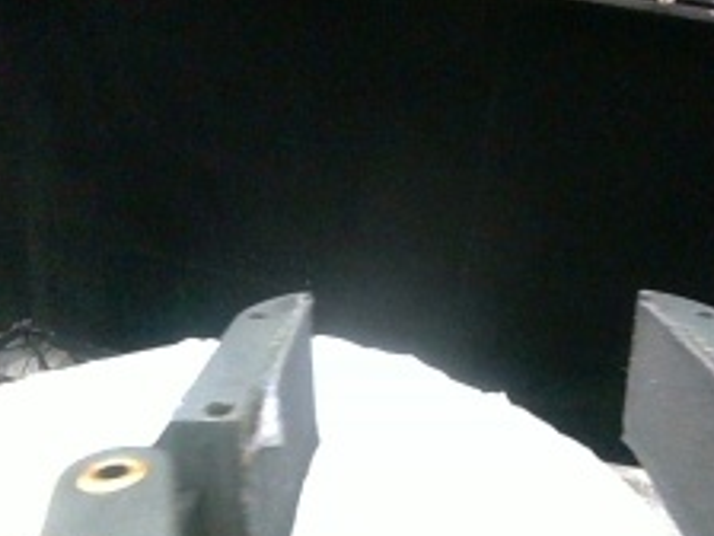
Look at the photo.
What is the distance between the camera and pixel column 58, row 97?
1.392 meters
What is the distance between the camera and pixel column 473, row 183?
1.199 meters
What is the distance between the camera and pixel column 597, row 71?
1.073 meters
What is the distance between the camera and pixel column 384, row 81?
1.184 meters
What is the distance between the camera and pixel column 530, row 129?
1.136 meters
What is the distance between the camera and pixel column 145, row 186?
1.408 meters
